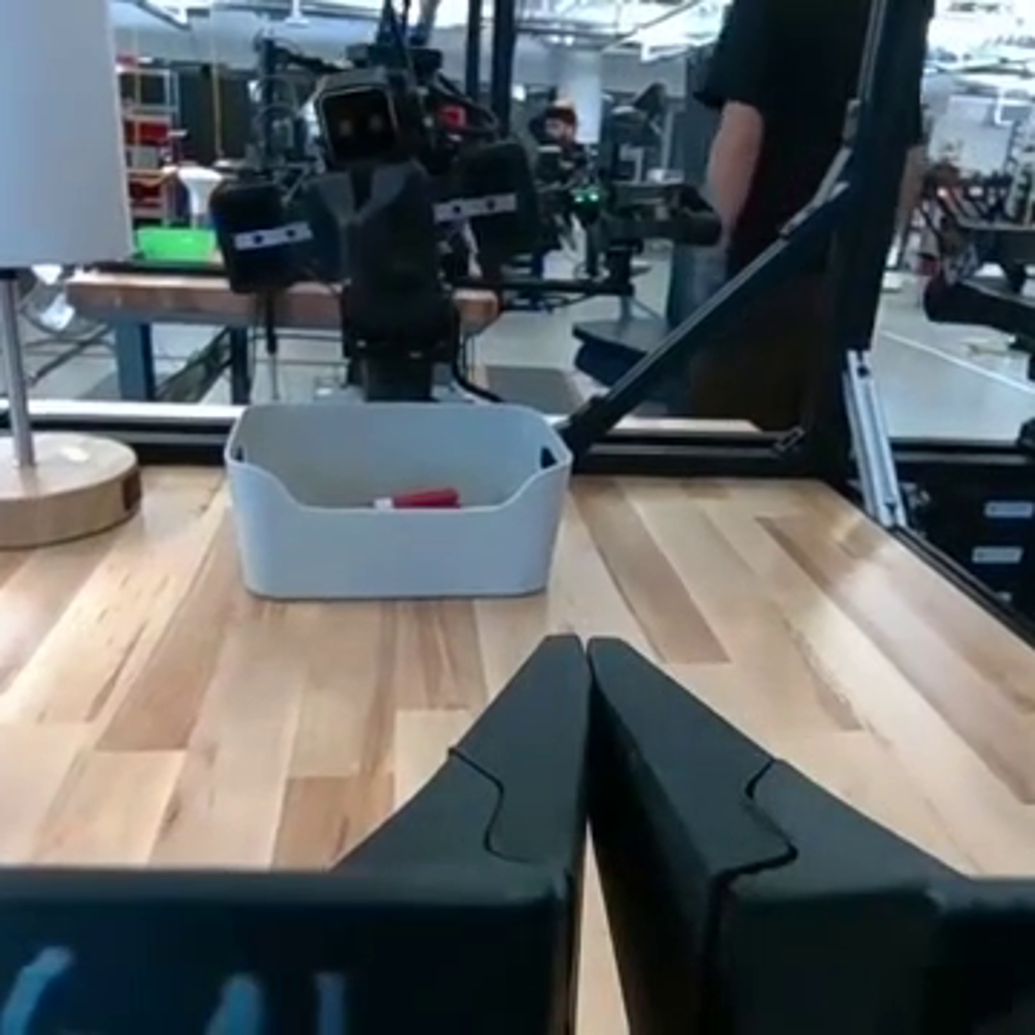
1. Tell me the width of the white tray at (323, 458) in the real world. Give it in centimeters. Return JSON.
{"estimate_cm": 18.4}
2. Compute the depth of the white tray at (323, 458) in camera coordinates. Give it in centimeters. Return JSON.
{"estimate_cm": 63.8}
